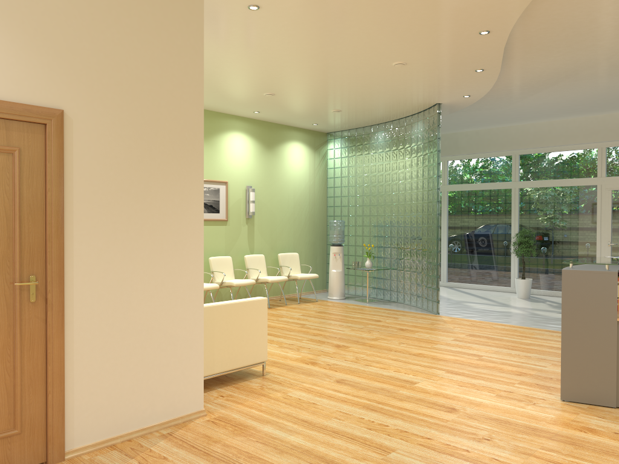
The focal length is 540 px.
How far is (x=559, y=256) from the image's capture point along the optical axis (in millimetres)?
10696

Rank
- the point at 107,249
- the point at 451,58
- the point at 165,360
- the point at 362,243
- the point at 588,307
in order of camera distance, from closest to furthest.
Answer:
the point at 107,249 → the point at 165,360 → the point at 588,307 → the point at 451,58 → the point at 362,243

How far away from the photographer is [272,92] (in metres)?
7.78

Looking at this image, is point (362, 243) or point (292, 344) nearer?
point (292, 344)

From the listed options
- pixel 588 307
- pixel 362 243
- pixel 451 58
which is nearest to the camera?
pixel 588 307

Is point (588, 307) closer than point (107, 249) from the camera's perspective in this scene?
No

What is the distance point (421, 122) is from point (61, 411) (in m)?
7.39

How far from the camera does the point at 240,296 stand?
961cm

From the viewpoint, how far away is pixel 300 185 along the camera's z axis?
10.7 m

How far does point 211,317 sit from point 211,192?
4797mm

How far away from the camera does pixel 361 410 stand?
4.14 metres

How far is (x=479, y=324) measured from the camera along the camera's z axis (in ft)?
25.4

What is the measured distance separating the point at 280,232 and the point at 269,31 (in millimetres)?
5384

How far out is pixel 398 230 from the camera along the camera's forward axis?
9.78m

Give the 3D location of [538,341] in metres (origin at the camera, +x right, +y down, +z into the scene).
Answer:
(2.82, 1.35, 6.60)

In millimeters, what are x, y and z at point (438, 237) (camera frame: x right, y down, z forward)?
(2050, 91, 8514)

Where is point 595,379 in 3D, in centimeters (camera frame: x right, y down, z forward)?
(227, 117, 426)

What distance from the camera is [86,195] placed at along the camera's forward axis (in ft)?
11.0

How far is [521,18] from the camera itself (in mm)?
5351

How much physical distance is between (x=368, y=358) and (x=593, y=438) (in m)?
2.49

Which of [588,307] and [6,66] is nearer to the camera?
[6,66]

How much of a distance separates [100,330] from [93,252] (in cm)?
50

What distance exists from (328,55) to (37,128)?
12.2 feet
